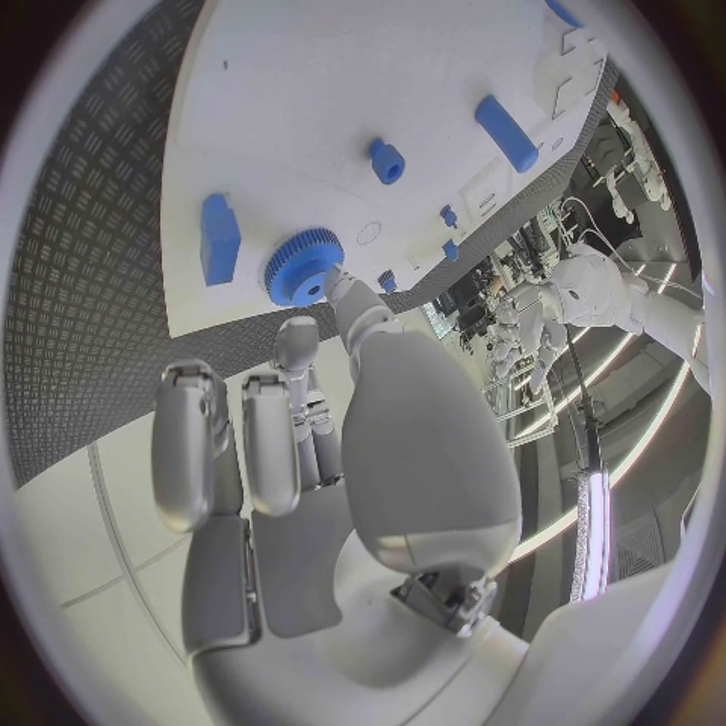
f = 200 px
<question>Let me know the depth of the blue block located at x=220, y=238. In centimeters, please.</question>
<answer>About 5.9 centimetres.</answer>
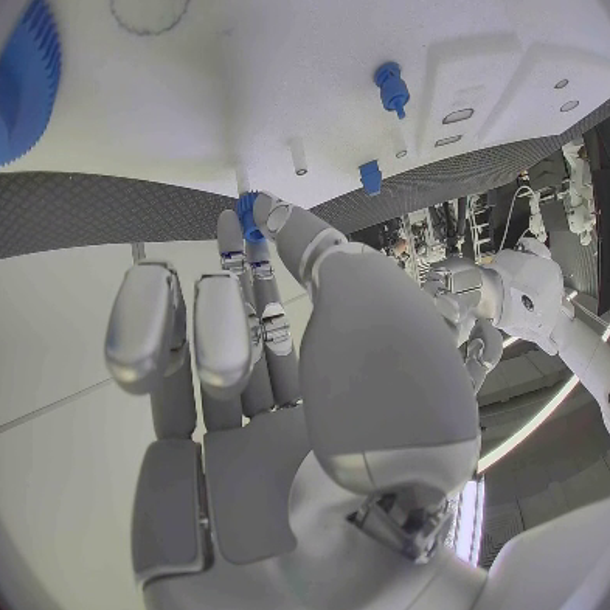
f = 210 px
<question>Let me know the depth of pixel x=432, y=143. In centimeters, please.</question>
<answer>About 14.2 centimetres.</answer>
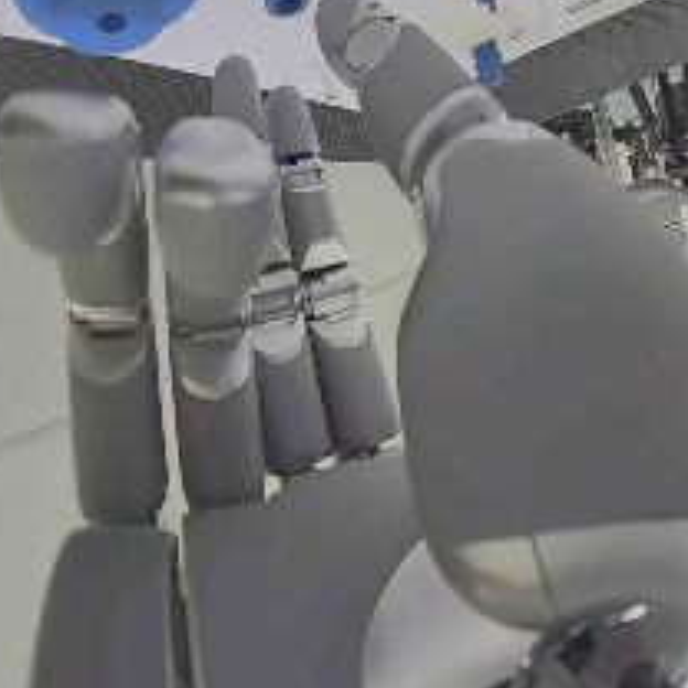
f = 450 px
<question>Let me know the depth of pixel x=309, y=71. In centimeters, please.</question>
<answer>About 24.3 centimetres.</answer>
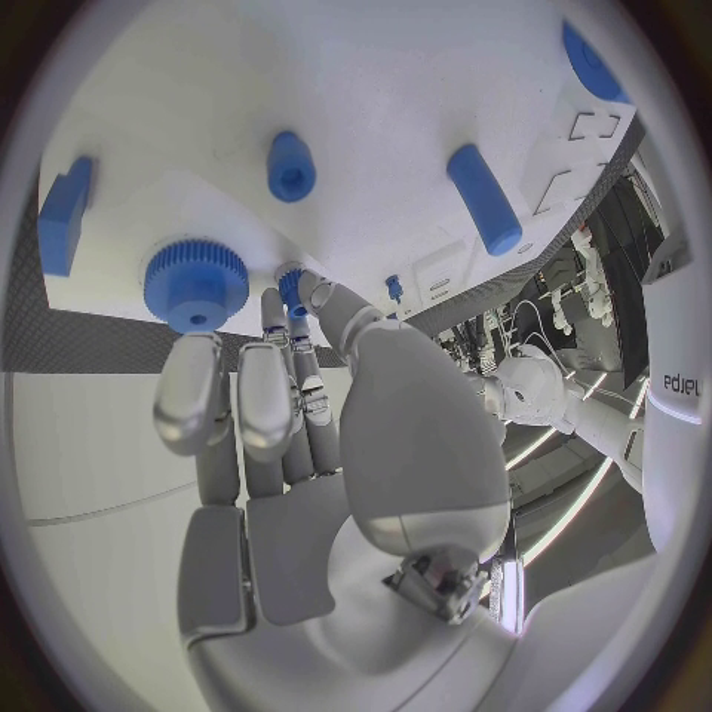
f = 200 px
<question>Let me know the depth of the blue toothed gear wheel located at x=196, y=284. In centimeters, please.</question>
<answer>About 7.9 centimetres.</answer>
